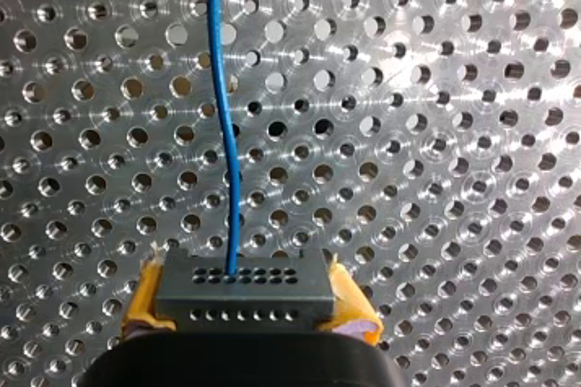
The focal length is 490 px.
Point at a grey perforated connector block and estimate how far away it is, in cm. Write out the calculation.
Position in the image: (275, 296)
Edge pixels: (158, 290), (331, 290)
Apparent size = 331 - 158 = 173 px
True size: about 4.2 cm
Depth = focal length * true size / apparent size = 490 * 4.2 / 173 = 11.9 cm
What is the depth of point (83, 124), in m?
0.207
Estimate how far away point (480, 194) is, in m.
0.223
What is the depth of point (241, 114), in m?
0.208
